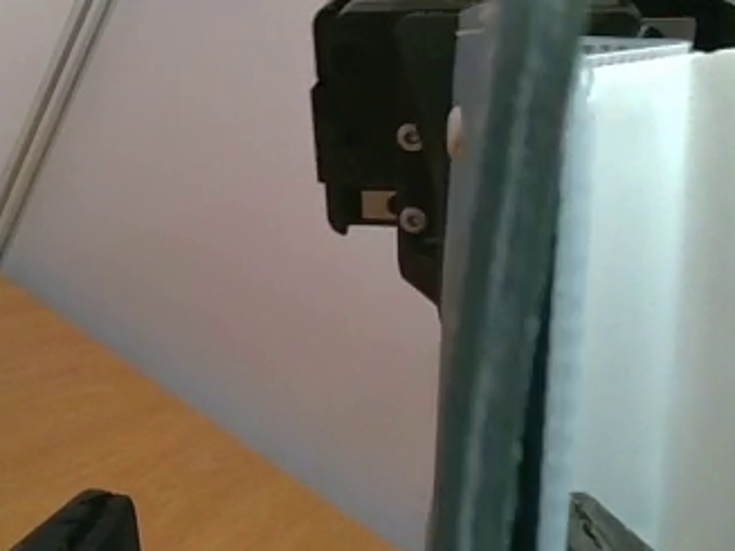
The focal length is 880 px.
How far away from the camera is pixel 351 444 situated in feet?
2.90

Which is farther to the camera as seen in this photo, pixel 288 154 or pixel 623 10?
pixel 288 154

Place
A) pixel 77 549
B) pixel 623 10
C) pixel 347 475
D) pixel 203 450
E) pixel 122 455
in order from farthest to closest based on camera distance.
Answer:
pixel 347 475
pixel 203 450
pixel 122 455
pixel 623 10
pixel 77 549

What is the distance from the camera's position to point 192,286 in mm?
927

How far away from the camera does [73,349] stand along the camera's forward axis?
2.917ft

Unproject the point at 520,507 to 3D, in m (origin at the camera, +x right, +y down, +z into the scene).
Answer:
(0.014, 0.021, 0.083)

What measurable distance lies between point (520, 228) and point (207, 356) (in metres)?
0.87

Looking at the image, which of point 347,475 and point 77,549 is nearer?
point 77,549

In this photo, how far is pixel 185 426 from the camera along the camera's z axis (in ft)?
2.81

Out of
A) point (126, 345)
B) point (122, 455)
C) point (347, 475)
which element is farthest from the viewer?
point (126, 345)

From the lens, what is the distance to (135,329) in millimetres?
949

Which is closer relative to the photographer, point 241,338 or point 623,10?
point 623,10

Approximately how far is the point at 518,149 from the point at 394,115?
0.13m

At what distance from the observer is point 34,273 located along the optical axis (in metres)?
0.99

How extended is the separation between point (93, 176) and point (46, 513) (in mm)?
435

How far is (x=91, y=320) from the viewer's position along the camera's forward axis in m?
0.96

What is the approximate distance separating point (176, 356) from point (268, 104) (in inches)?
11.16

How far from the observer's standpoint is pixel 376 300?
34.29 inches

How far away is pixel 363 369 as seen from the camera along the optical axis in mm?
878

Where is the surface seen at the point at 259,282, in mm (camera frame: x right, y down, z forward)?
(-112, 6, 906)

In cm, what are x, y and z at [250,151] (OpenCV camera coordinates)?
(-12.1, -12.8, 90.2)

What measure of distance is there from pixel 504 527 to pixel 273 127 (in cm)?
83.8

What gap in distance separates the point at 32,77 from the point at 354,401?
48.7cm
